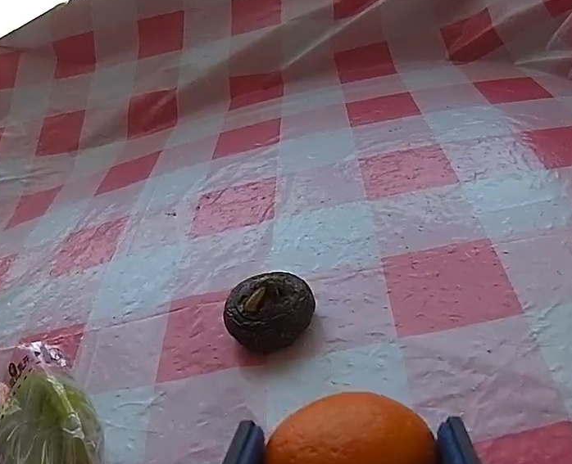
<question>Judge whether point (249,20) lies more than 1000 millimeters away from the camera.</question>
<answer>nope</answer>
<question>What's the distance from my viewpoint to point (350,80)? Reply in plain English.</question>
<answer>It's about 485 millimeters away.</answer>
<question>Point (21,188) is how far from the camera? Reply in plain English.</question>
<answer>Looks like 493 millimeters.</answer>
